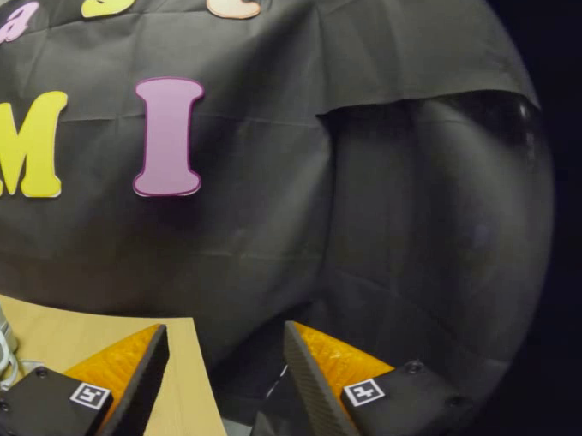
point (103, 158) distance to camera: 0.56 m
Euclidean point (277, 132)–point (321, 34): 0.46 m
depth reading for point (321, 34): 0.77 m
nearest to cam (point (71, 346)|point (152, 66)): point (71, 346)
